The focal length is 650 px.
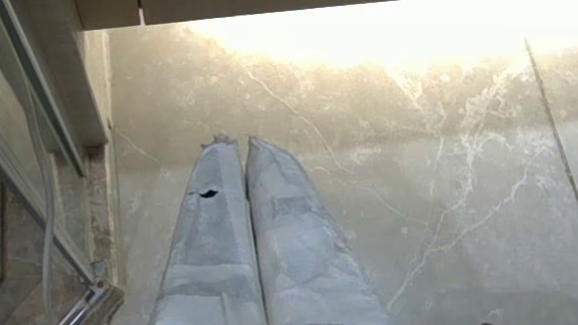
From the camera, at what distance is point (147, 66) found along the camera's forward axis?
83.1 cm

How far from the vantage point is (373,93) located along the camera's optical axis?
86.1 cm

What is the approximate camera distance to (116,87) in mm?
813

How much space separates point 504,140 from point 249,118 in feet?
1.046

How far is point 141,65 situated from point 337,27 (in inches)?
10.51

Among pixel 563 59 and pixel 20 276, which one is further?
pixel 563 59

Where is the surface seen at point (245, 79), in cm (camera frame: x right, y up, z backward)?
(-6.2, 10.7, -84.4)

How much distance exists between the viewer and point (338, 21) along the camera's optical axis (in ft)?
2.934

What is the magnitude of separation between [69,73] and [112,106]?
0.220m

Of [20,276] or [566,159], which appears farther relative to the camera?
[566,159]

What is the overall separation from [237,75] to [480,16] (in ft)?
1.117

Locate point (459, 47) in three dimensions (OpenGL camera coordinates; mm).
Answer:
(216, 150, -903)

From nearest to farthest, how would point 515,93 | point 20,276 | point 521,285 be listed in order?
point 20,276 → point 521,285 → point 515,93

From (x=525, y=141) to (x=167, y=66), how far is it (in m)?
0.461

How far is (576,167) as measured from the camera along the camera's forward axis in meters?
0.855

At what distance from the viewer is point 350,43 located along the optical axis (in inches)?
34.79

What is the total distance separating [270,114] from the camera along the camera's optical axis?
2.720 ft

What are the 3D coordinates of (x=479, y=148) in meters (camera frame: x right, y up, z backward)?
(0.229, 0.017, -0.849)

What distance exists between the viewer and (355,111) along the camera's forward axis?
2.781 ft

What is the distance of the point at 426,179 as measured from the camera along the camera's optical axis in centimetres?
82.3

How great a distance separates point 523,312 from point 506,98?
0.275 m

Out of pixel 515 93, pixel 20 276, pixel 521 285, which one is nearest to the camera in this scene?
pixel 20 276
